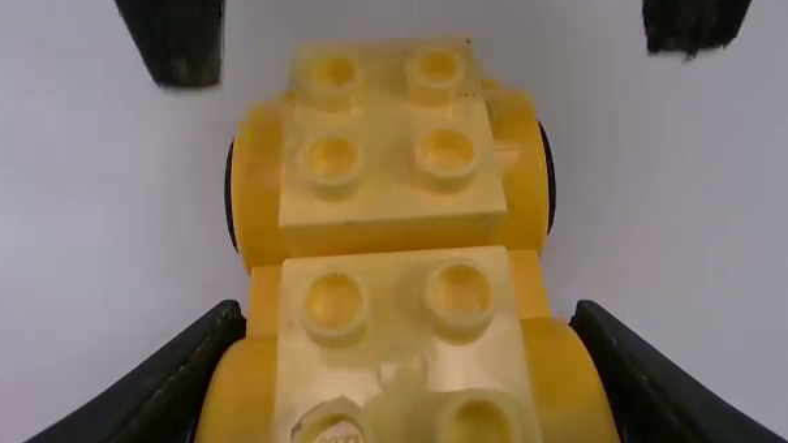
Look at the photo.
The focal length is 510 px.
Move the end effector until it points at the yellow car located at [395, 206] — how far in each direction, sideways and vertical, in m? 0.001 metres left and 0.031 metres up to line up with the yellow car located at [395, 206].
